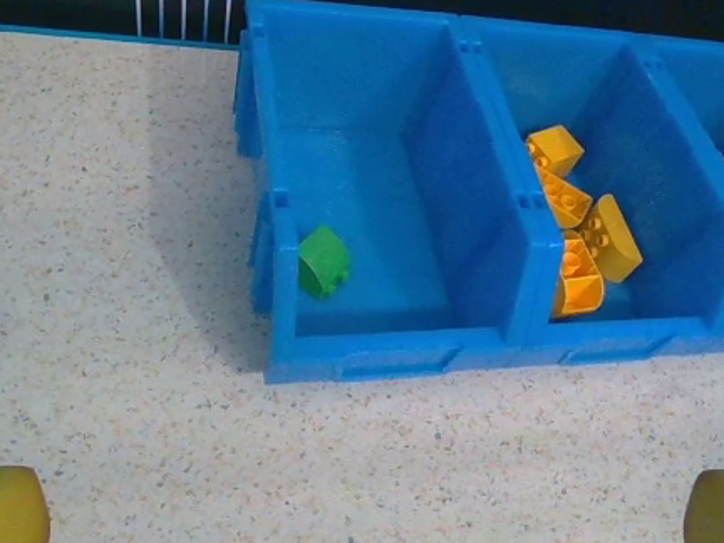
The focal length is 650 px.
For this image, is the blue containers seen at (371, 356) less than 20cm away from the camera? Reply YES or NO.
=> NO
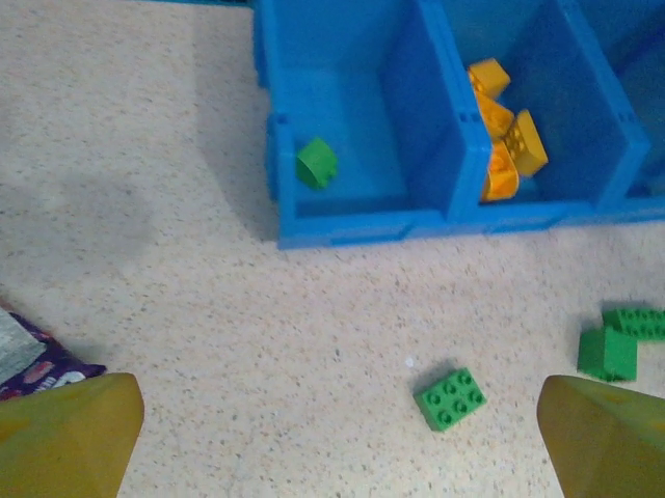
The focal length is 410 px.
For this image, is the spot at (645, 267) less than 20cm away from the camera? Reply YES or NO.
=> NO
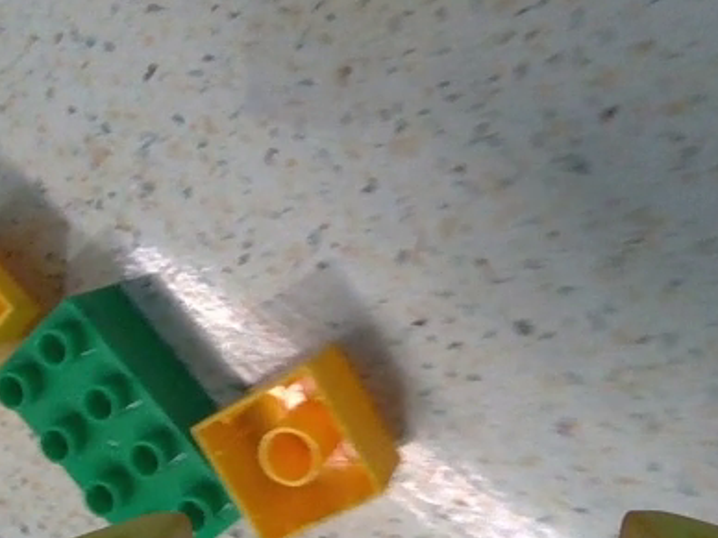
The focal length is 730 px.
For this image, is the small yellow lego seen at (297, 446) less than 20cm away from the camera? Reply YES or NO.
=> YES
